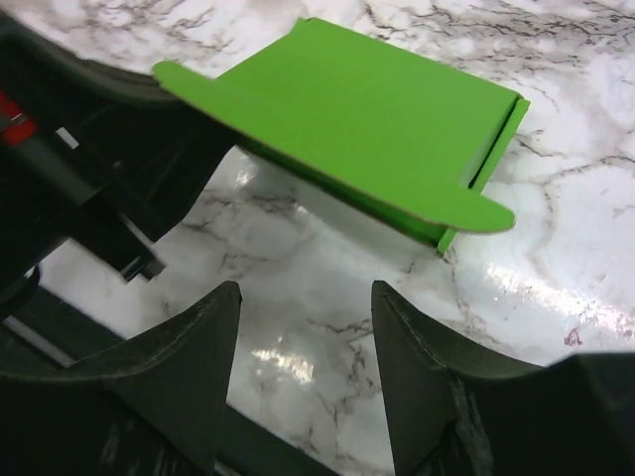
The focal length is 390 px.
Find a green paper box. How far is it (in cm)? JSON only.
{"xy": [402, 134], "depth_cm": 15.2}
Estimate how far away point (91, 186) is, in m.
0.125
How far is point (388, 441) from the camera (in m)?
0.189
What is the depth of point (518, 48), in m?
0.209
